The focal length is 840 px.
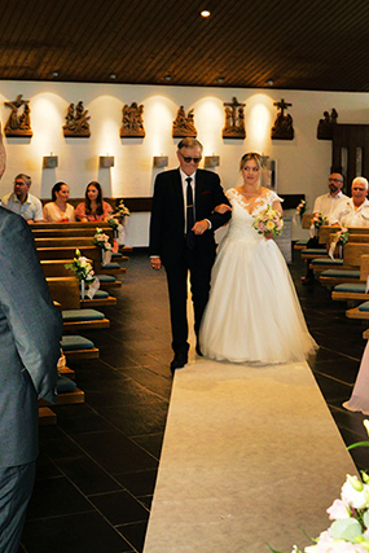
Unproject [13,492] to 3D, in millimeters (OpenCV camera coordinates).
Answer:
(-433, 547, 2130)

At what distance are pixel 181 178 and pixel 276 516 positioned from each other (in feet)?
11.5

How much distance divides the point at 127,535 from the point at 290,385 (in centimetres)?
265

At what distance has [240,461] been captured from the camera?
437 cm

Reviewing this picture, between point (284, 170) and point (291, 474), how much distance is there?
13.7 metres

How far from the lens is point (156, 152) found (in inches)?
653

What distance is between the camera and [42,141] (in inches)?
622

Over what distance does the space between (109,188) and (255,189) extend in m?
9.57

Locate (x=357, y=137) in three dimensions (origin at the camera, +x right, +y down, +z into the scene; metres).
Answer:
(3.58, -2.85, 17.45)

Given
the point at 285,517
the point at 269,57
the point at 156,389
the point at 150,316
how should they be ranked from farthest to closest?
1. the point at 269,57
2. the point at 150,316
3. the point at 156,389
4. the point at 285,517

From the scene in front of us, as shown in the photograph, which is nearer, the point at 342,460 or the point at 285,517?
the point at 285,517

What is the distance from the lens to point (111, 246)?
29.2ft

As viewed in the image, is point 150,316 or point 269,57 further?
point 269,57

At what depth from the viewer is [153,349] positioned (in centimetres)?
739

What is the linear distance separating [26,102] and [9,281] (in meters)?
14.1

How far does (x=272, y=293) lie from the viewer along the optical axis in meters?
6.76

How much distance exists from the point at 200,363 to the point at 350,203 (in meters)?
4.94

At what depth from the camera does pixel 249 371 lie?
21.0 feet

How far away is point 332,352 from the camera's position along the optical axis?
7.13m

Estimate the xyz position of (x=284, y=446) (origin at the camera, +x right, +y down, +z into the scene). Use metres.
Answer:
(0.55, 0.93, 4.61)

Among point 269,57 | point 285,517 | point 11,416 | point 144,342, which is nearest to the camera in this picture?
point 11,416

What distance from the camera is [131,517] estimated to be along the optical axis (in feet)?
12.2
